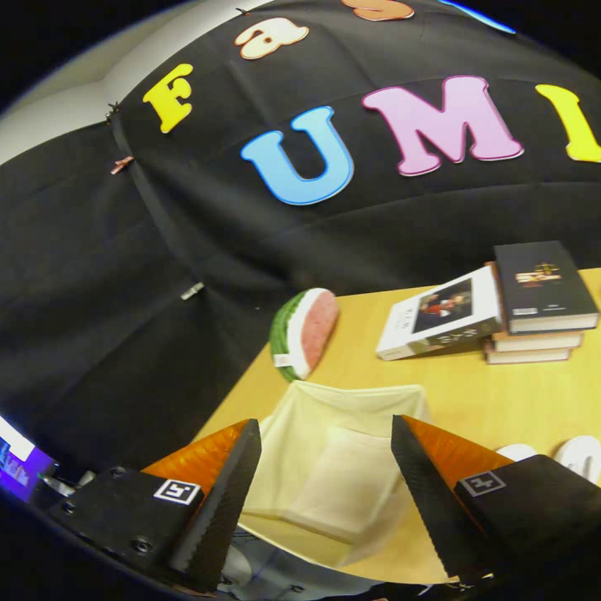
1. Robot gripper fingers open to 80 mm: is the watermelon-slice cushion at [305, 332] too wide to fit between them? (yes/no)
yes
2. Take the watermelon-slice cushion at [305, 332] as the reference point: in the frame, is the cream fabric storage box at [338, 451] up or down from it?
down
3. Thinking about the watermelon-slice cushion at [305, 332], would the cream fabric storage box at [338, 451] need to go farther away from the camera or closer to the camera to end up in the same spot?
farther
